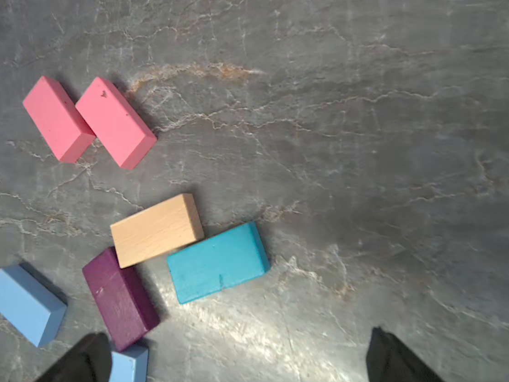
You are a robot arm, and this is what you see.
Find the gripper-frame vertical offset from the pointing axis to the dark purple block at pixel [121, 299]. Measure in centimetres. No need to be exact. The TCP, moving up or down in gripper coordinates to center on the dark purple block at pixel [121, 299], needs to go 7 centimeters down.
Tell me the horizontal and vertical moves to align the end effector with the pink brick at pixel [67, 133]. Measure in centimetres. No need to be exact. Relative to where the gripper currently aims, the pink brick at pixel [67, 133] lies 12 centimeters left and 2 centimeters up.
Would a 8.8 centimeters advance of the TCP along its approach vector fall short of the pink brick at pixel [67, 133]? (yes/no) Yes
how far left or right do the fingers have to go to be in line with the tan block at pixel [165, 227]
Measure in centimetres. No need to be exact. The side offset from the fingertips to the tan block at pixel [165, 227] works out to 5 centimeters left.
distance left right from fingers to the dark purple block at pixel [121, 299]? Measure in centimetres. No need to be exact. The TCP must translate sideways to align with the dark purple block at pixel [121, 299], by 8 centimeters left.
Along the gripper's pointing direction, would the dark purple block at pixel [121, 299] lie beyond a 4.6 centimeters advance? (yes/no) Yes
